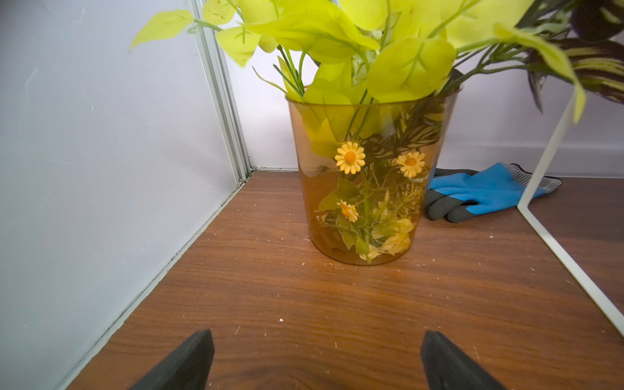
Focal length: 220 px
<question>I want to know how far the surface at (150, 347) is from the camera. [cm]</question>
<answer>approx. 21 centimetres</answer>
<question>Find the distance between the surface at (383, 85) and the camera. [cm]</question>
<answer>approx. 12 centimetres</answer>
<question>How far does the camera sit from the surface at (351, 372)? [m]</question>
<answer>approx. 0.18 metres</answer>
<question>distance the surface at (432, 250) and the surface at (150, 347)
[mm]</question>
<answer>approx. 316 millimetres</answer>
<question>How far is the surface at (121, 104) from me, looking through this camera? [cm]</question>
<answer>approx. 28 centimetres</answer>
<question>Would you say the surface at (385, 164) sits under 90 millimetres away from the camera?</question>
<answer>no</answer>
